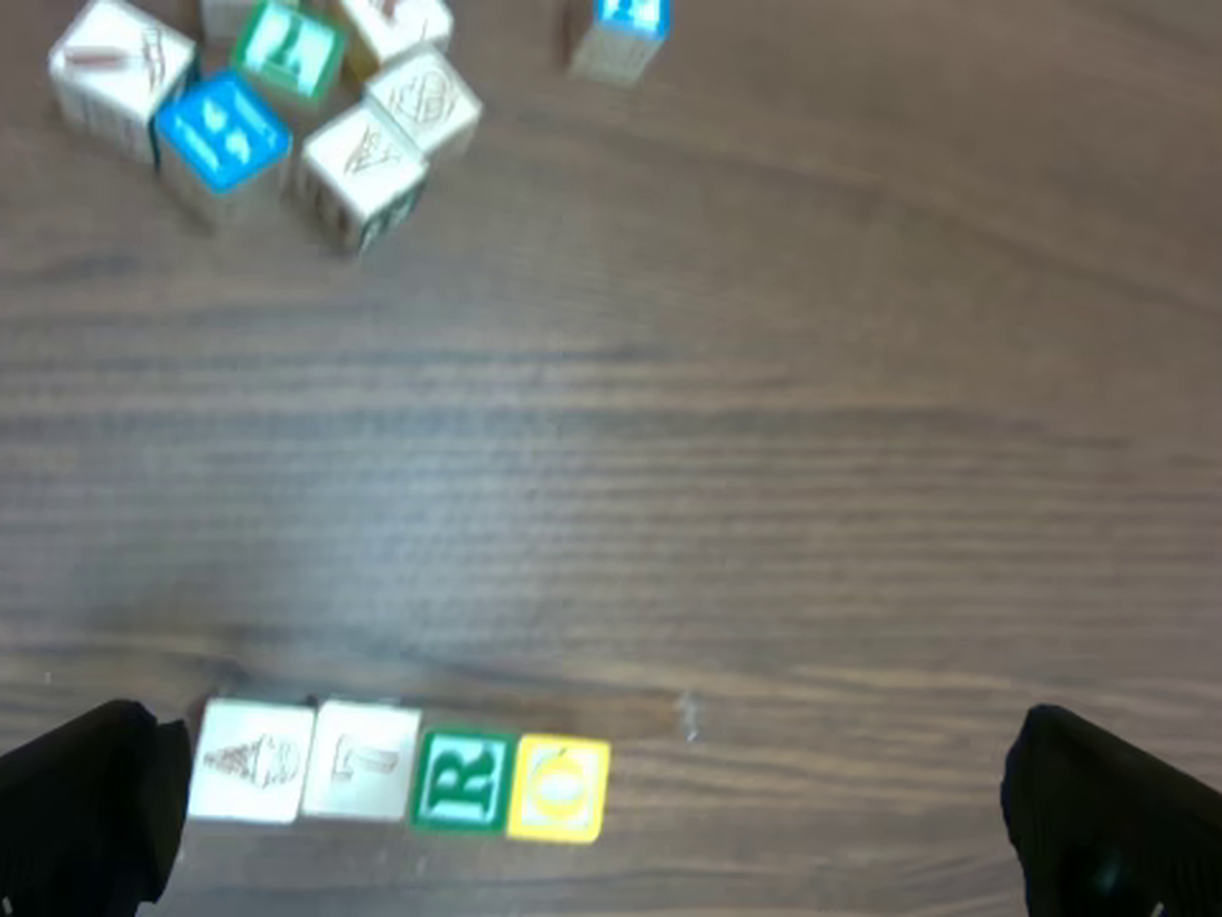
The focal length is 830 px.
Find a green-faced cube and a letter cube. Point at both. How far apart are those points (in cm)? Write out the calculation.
Green-faced cube: pixel (464, 767), depth ≈ 24.5 cm
Letter cube: pixel (362, 166), depth ≈ 26.7 cm
Offset in the image plane ≈ 18.9 cm
Depth offset = 26.7 - 24.5 = 2.2 cm
Distance = √(offset in the image plane² + depth offset²) = √(18.9² + 2.2²) = 19.0 cm
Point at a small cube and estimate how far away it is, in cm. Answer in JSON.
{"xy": [118, 62], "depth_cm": 24.5}
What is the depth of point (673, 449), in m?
0.322
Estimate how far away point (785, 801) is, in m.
0.313
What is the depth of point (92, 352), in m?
0.257
